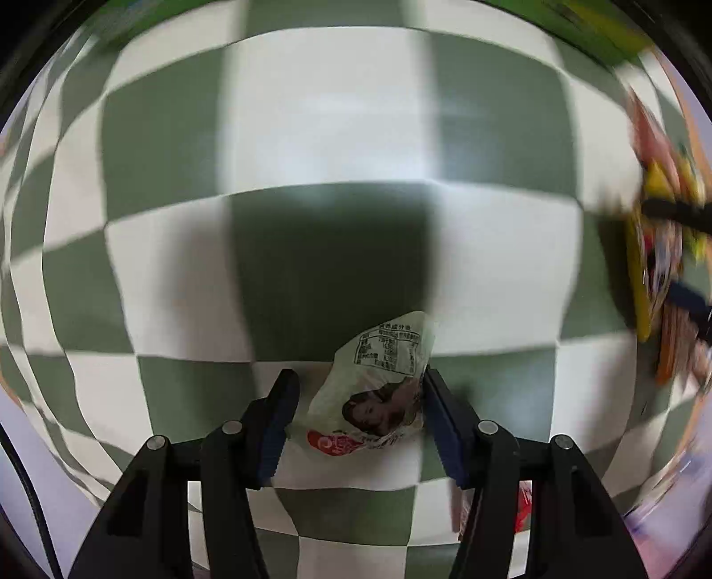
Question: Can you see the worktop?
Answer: Yes.

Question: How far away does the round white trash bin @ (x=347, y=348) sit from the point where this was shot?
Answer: Not in view.

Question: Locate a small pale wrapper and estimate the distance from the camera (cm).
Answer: (x=378, y=393), 9.5 centimeters

